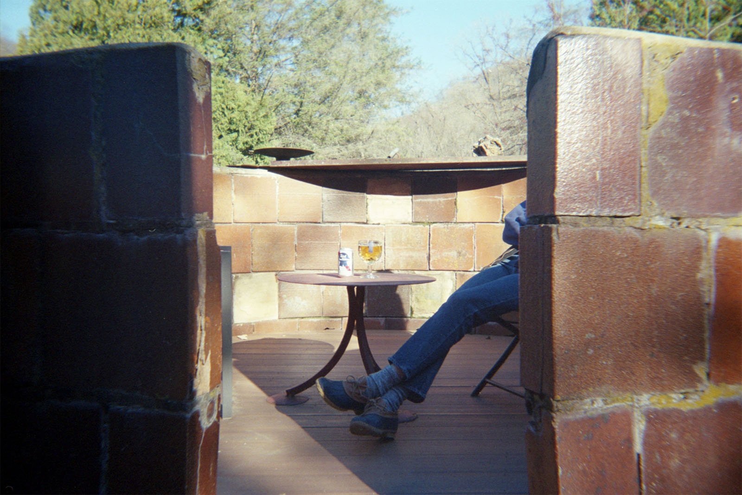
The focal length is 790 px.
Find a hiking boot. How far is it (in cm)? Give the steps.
Location: (343, 394)
Edges: (317, 384), (367, 401)
Size in pixels = √((367 − 317)² + (401 − 384)²) = 53 px
Real size ≈ 21.4 cm
Depth = focal length × real size ÷ size in pixels = 790 × 21.4 ÷ 53 = 319.0 cm
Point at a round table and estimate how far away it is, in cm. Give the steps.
Location: (352, 320)
Edges: (287, 404), (378, 272)
Size in pixels = √((378 − 287)² + (404 − 272)²) = 160 px
Real size ≈ 73.9 cm
Depth = focal length × real size ÷ size in pixels = 790 × 73.9 ÷ 160 = 364.9 cm
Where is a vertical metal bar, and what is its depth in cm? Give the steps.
Location: (226, 330)
Edges: (226, 246), (226, 416)
Size in pixels = 416 − 246 = 170 px
Real size ≈ 74.6 cm
Depth = focal length × real size ÷ size in pixels = 790 × 74.6 ÷ 170 = 346.7 cm
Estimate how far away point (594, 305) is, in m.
2.269
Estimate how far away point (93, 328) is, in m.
2.374
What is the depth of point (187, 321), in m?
2.327
